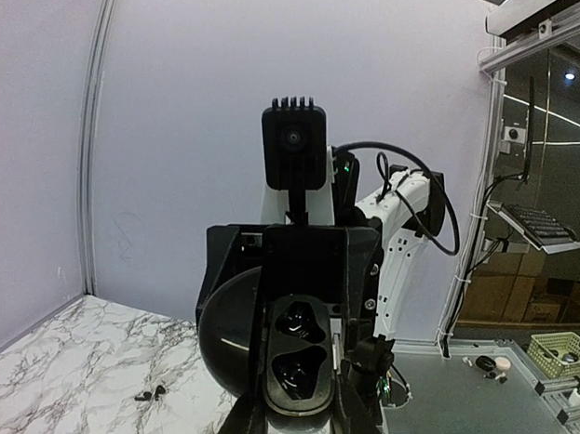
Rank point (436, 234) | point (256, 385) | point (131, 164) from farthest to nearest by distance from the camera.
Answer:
point (131, 164) > point (436, 234) > point (256, 385)

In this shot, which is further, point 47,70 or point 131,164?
point 131,164

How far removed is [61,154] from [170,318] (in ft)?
1.682

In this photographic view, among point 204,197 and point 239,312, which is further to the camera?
point 204,197

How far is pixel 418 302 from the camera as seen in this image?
28.44 inches

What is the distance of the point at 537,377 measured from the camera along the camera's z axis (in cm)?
55.0

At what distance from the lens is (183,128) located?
0.712m

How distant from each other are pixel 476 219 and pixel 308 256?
633 mm

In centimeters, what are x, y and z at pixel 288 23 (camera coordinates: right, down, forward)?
(-0.6, -45.3, 64.1)

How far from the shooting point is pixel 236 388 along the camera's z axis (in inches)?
2.87

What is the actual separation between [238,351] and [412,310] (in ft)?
2.479

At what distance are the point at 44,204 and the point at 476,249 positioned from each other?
106.2cm

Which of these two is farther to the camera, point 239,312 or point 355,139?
point 355,139

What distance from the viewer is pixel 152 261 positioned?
781 millimetres

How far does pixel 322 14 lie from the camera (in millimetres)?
628

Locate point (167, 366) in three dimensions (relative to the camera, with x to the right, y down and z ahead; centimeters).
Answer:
(-24.9, 29.9, 55.0)

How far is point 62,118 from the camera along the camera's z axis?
62.9 centimetres

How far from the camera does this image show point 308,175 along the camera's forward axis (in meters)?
0.182

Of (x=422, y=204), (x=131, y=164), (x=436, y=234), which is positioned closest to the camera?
(x=422, y=204)

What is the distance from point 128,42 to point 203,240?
0.580 meters

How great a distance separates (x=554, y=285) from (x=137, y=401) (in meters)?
3.437

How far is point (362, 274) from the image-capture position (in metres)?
0.148

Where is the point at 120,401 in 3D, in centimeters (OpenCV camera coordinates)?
(-29.6, 31.8, 42.5)
